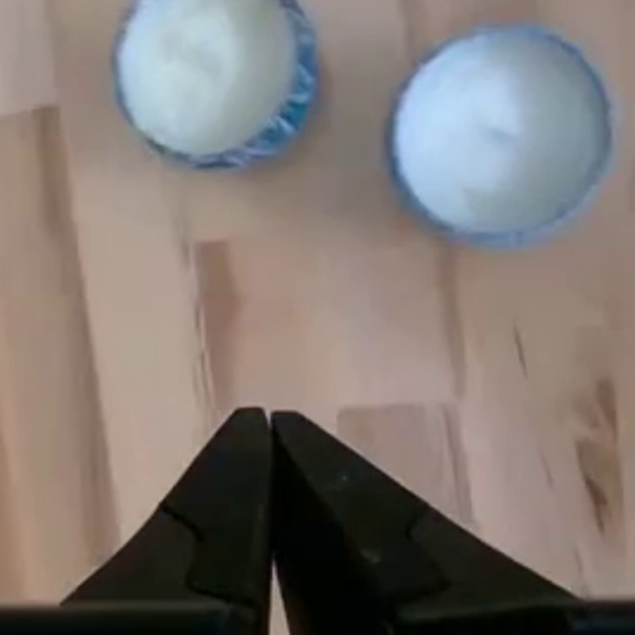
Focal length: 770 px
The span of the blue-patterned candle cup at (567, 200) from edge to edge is 6.0 cm.
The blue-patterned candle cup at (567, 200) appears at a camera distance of 21.3 cm.
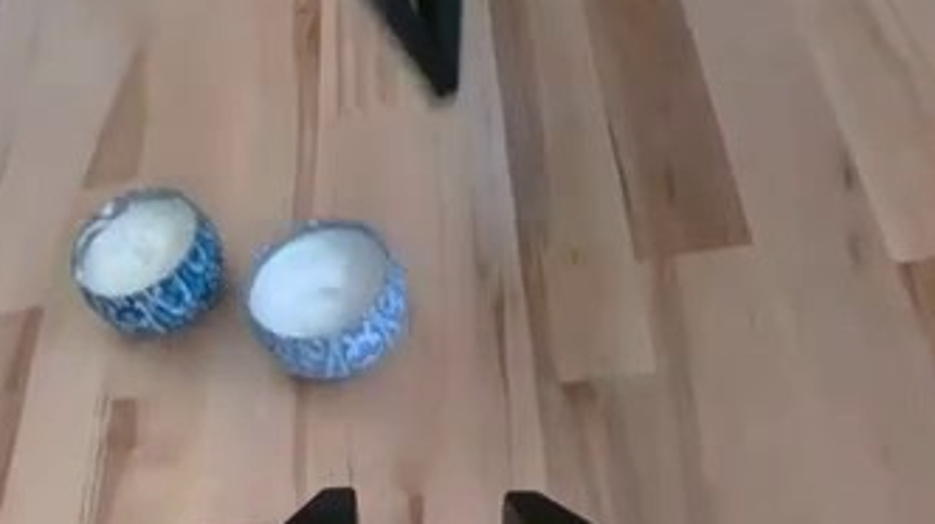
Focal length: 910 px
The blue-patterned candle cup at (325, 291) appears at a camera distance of 35.4 cm.
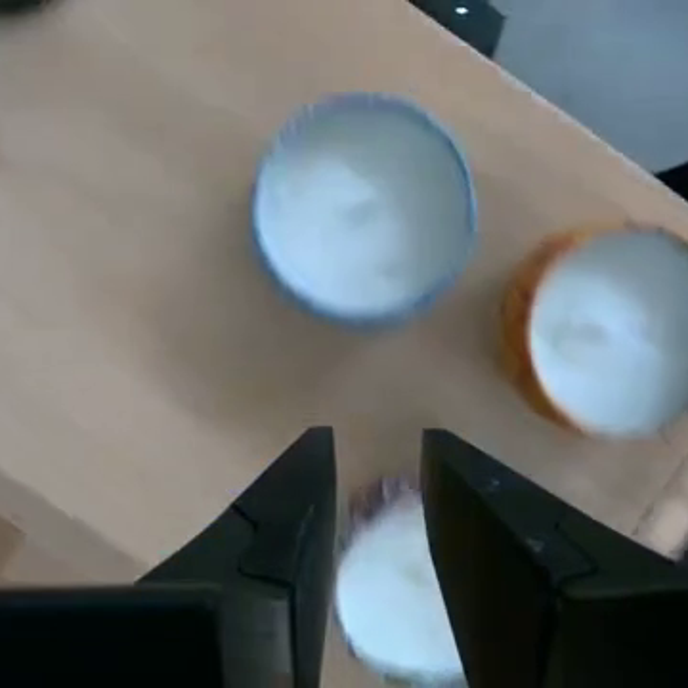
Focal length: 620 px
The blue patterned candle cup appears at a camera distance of 16.9 cm.
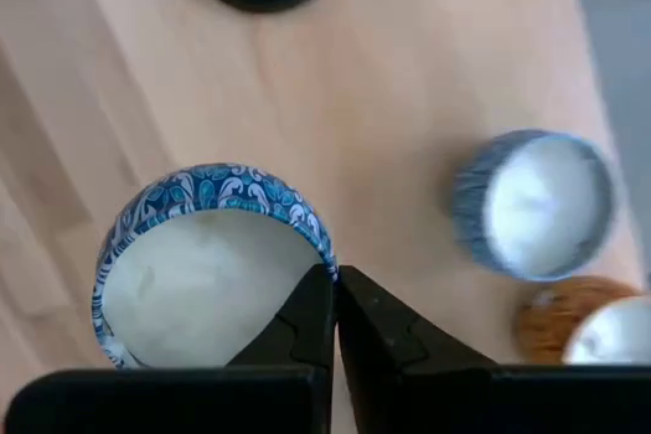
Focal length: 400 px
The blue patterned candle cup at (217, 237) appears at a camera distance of 9.9 cm.
